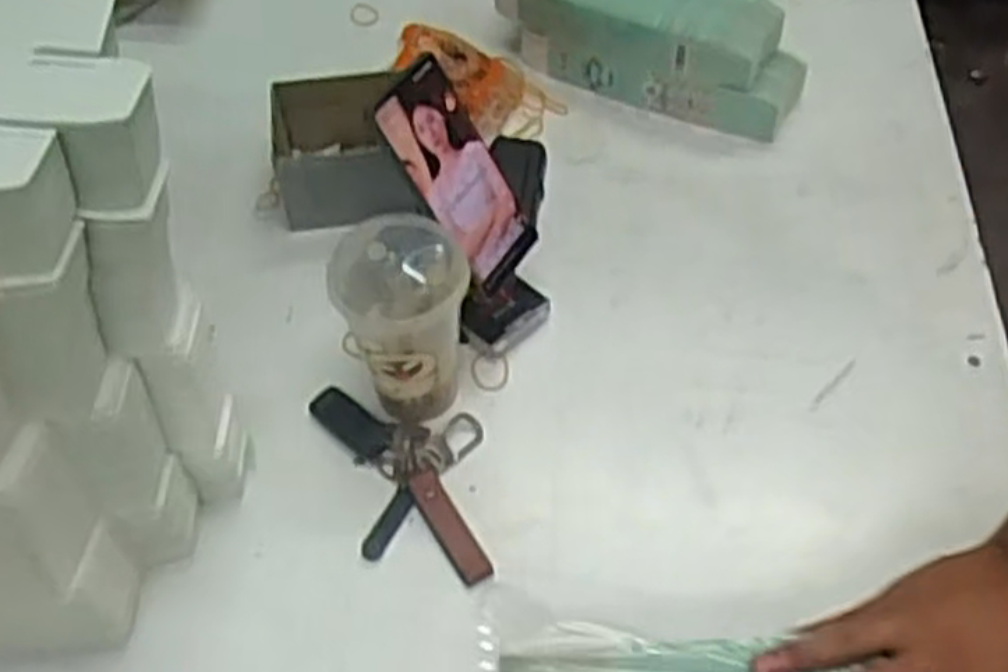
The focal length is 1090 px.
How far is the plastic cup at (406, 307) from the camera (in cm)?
73.8
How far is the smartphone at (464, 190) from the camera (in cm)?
75.2
